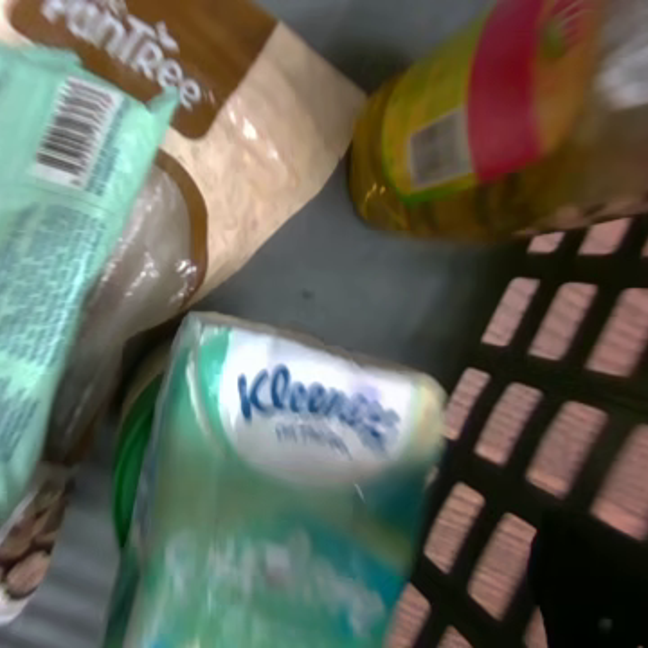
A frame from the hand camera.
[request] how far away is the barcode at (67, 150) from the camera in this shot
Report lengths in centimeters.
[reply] 15 centimeters.
